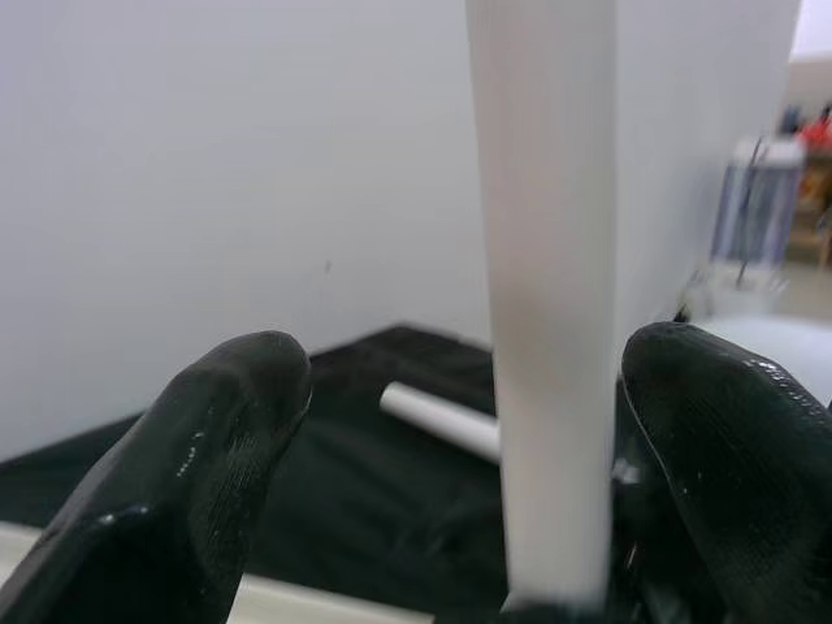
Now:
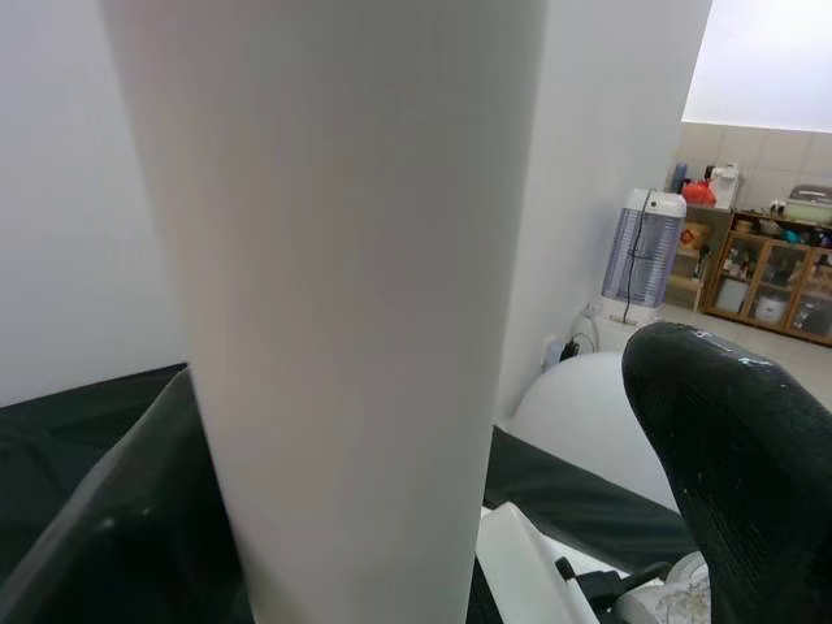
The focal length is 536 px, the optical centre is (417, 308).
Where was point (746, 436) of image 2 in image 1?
on the gripper
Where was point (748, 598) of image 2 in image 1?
on the gripper
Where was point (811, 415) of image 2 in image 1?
on the gripper
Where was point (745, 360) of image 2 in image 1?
on the gripper
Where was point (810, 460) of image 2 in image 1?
on the gripper
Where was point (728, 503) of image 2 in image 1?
on the gripper
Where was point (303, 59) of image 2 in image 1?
out of view
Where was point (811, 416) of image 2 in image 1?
on the gripper
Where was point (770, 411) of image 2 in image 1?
on the gripper
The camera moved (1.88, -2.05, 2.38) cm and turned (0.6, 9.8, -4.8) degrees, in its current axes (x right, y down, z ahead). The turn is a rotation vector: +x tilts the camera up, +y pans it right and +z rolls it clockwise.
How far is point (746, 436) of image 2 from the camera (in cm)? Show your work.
In image 1: it moves with the camera, so can't triangulate
Estimated depth: about 6.8 cm
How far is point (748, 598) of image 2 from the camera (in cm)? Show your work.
In image 1: it moves with the camera, so can't triangulate
Estimated depth: about 6.8 cm
